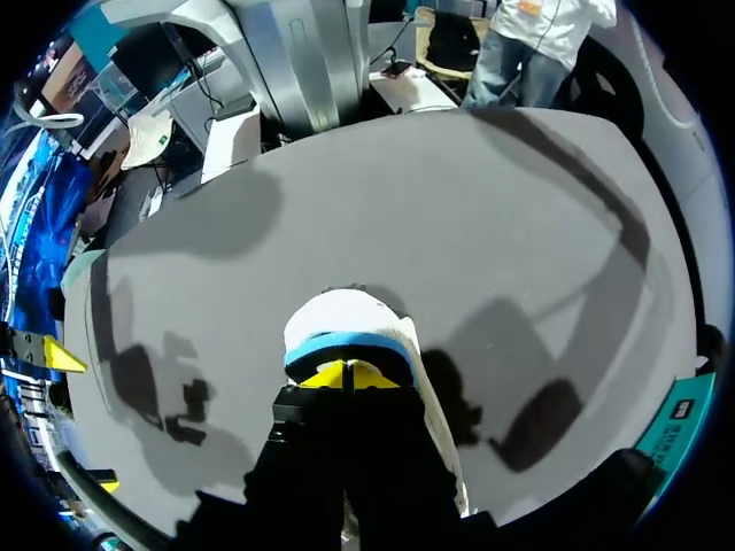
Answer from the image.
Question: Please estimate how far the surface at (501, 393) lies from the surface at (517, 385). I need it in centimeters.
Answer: About 1.9 centimeters

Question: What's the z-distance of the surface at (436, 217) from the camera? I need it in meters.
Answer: About 0.231 meters

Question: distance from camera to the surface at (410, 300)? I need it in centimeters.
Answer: About 21.0 centimeters

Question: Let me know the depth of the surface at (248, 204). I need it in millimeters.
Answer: About 264 millimeters

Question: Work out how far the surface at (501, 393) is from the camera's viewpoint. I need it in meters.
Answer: About 0.173 meters

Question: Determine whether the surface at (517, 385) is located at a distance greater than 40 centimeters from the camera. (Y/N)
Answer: N

